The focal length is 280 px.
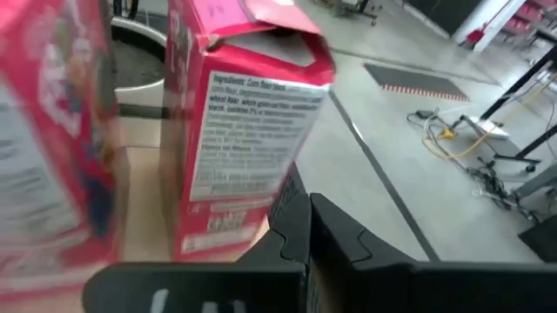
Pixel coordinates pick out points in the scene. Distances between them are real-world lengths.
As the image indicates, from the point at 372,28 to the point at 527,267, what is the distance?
473.9 centimetres

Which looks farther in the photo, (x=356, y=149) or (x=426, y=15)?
(x=426, y=15)

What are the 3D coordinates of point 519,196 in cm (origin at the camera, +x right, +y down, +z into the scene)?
(182.3, 30.2, 214.1)

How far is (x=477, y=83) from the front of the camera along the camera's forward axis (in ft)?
12.842

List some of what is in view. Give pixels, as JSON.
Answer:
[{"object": "red box", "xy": [248, 130]}]

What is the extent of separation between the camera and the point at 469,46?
5.041 m

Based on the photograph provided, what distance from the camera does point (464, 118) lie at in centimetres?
271.2

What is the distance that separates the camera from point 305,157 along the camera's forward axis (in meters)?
1.749

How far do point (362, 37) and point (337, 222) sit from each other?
13.385 feet

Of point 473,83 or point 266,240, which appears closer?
point 266,240

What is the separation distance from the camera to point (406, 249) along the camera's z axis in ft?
4.876

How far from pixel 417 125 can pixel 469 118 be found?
636 mm

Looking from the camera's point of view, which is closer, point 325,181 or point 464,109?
point 325,181

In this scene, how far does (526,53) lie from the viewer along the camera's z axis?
16.851 ft

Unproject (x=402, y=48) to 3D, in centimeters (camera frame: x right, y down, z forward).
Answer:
(168.7, -152.9, 391.2)

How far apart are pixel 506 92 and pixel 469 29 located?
299.8 centimetres

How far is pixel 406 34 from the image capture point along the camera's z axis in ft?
14.766

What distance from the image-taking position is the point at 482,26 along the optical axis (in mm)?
4713
